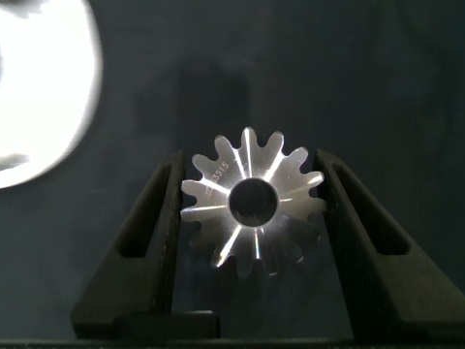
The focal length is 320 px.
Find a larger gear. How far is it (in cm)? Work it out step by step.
Location: (246, 237)
Endpoints: (219, 266), (281, 134)
Size in the image = √((281 - 219)² + (266 - 134)²) = 146 px
True size ≈ 4.7 cm
Distance from the camera = focal length × true size / size in the image = 320 × 4.7 / 146 = 10.3 cm
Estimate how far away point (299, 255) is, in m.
0.10
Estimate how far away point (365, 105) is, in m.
0.17
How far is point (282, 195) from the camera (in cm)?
10.0
